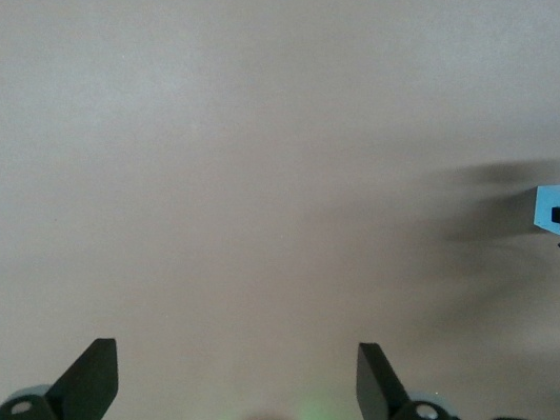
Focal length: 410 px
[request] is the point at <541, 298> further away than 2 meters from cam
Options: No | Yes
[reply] No
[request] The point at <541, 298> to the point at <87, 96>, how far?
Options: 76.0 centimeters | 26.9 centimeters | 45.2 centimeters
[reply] 76.0 centimeters
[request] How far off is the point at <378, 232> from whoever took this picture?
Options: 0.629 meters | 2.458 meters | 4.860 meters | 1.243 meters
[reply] 0.629 meters
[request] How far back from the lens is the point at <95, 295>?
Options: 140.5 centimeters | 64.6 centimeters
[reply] 64.6 centimeters
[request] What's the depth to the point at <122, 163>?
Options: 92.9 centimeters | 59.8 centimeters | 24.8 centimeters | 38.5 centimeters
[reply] 59.8 centimeters
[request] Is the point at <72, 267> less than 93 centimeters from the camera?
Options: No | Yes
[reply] Yes
